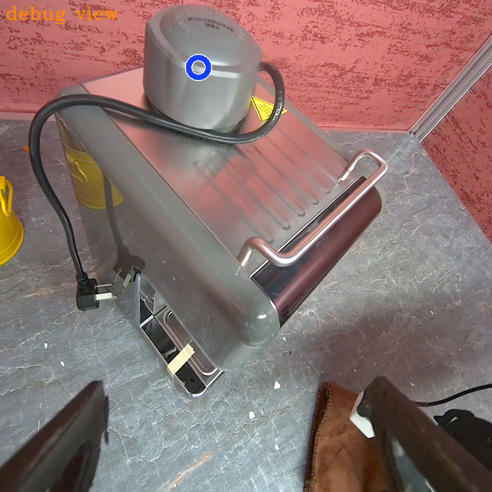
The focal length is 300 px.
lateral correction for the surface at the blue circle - left
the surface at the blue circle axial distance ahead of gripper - 0.126 meters
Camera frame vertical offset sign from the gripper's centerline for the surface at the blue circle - up
